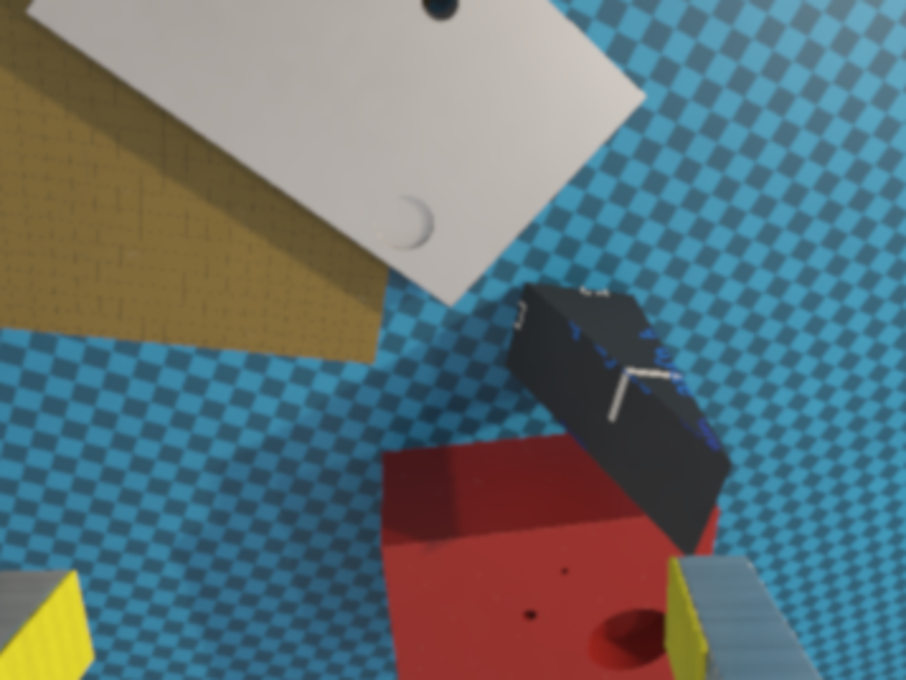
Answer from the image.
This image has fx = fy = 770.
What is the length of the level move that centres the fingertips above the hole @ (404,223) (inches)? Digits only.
2.3
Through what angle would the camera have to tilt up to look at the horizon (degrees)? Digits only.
58
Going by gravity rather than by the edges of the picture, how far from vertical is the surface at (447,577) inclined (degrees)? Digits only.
90
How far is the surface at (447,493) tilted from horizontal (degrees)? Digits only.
90
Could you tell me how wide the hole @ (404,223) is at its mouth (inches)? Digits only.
1.0
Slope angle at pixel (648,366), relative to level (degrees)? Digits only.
90
